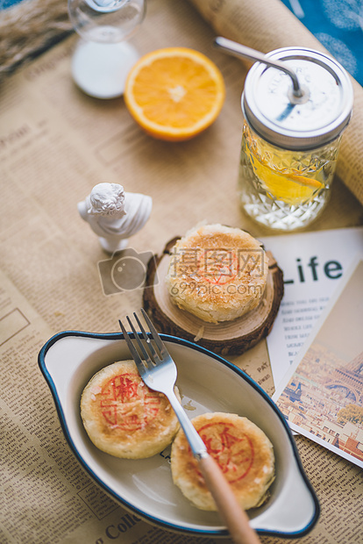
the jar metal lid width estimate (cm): 7
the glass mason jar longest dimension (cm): 12
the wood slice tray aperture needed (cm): 10
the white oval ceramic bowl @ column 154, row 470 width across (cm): 12
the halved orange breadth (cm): 8
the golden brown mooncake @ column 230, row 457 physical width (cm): 7
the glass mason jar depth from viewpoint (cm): 44
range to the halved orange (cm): 56
